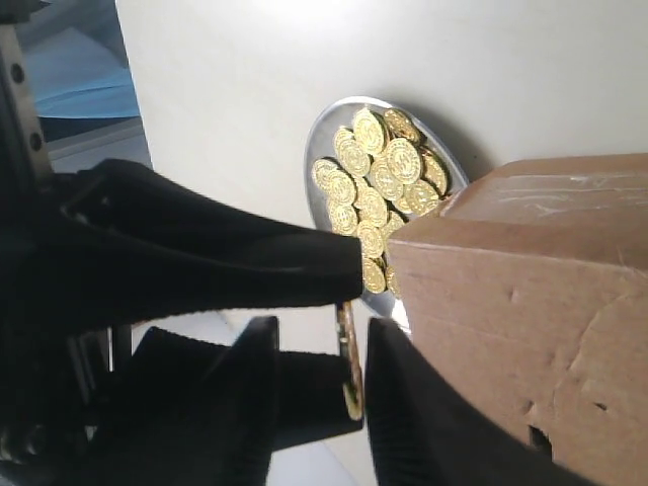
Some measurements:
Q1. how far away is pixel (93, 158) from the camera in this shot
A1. That's 57.7 in.

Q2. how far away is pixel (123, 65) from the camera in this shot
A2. That's 61.0 in.

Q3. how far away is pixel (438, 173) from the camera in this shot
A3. That's 12.9 in.

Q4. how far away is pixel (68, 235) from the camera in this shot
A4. That's 3.6 in.

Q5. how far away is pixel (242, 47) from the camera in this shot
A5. That's 18.8 in.

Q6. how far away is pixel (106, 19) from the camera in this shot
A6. That's 57.9 in.

